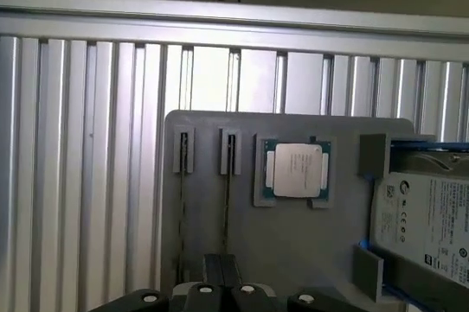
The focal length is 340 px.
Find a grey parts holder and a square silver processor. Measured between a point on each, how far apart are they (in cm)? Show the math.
Grey parts holder: pixel (291, 245), depth ~ 28.4 cm
Square silver processor: pixel (296, 170), depth ~ 26.8 cm
Gap across the image ~ 6.3 cm
Depth gap = 28.4 - 26.8 = 1.6 cm
Distance = sqrt(gap across the image**2 + depth gap**2) = sqrt(6.3**2 + 1.6**2) = 6.5 cm
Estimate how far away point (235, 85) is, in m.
0.287
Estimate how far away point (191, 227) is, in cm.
28.1
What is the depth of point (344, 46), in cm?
28.6
